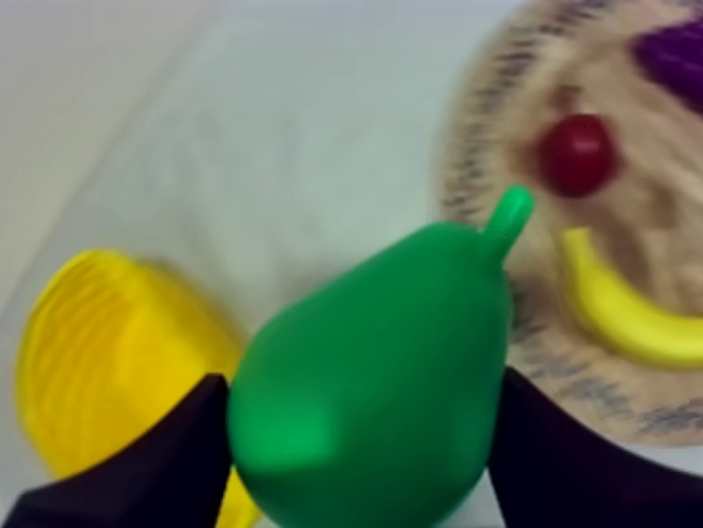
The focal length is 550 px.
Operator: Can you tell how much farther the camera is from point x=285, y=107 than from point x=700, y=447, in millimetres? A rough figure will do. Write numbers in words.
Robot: one hundred twenty-three millimetres
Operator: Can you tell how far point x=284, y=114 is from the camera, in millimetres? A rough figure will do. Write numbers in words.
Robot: four hundred twenty-seven millimetres
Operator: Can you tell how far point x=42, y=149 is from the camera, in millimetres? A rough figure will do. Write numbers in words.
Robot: four hundred forty-nine millimetres
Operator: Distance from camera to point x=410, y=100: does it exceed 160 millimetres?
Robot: yes
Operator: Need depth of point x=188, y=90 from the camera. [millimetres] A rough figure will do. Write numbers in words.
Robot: four hundred sixty-three millimetres
